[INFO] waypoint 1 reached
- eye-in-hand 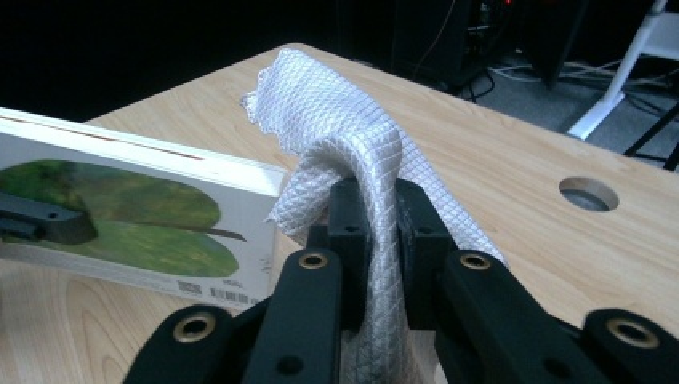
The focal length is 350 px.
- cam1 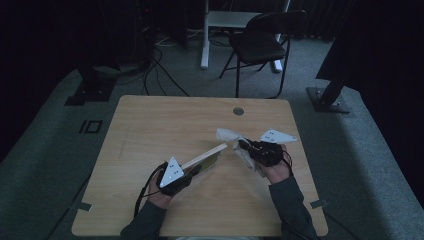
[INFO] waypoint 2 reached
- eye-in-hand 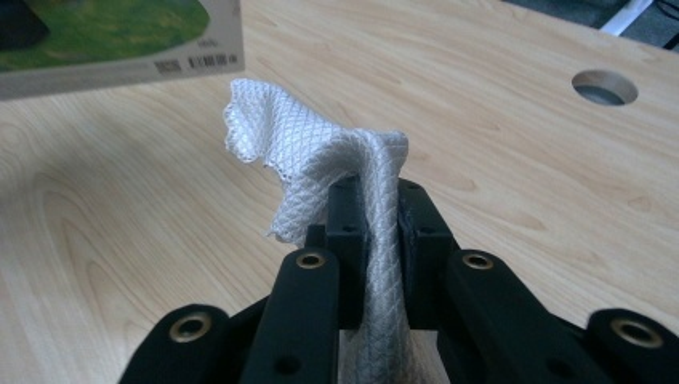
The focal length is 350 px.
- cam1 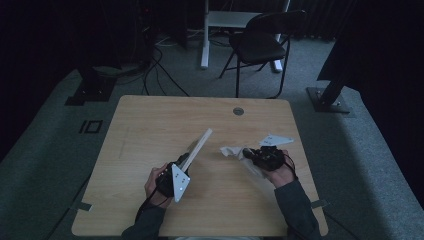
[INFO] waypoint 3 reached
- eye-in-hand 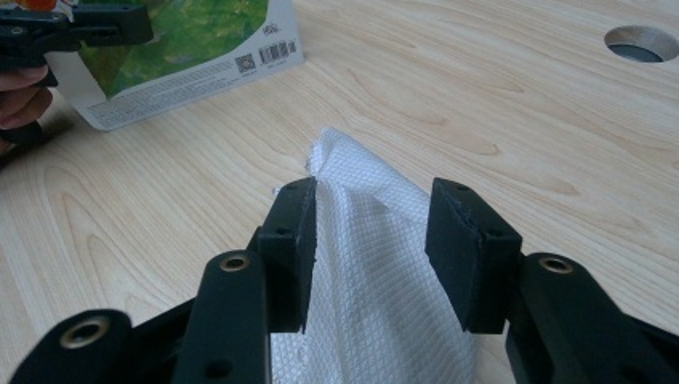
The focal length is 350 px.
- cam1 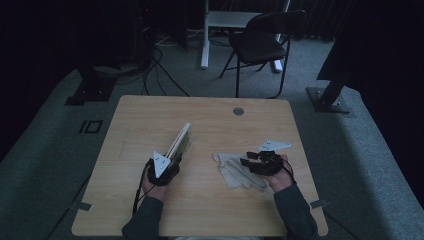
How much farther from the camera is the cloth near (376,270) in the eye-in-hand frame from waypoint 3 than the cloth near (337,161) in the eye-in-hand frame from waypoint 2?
0.074 m.
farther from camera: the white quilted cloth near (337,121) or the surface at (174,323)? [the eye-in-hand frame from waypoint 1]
The white quilted cloth near (337,121).
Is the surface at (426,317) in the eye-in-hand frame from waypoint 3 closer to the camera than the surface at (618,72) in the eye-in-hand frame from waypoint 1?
Yep.
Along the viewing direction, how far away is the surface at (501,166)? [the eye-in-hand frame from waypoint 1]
Around 0.369 m.
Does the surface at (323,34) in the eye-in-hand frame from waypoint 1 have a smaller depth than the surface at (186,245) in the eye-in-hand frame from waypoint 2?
Nope.
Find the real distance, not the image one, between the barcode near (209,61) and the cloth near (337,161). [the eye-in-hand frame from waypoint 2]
Around 0.163 m.
